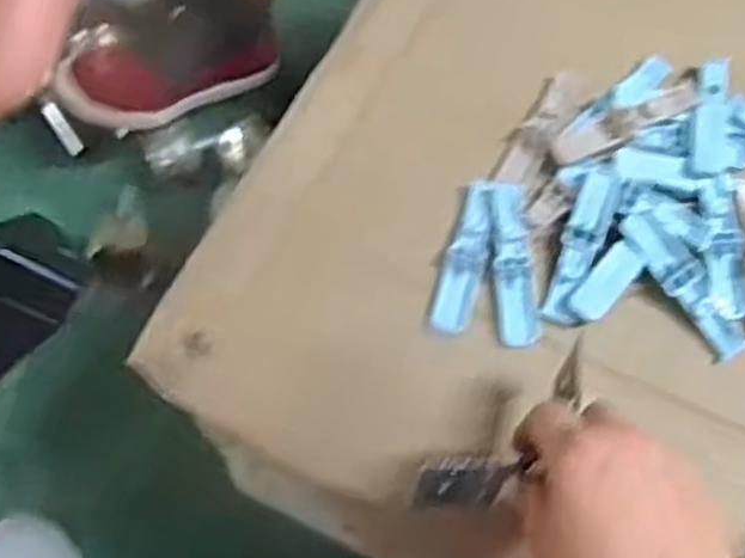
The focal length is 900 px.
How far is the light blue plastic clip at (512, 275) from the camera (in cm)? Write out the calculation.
Opposite edges: (502, 182), (520, 347)
True size ≈ 9.7 cm
Size in the image = √((520 - 502)² + (347 - 182)²) = 166 px
Depth = focal length × true size / size in the image = 900 × 9.7 / 166 = 52.6 cm
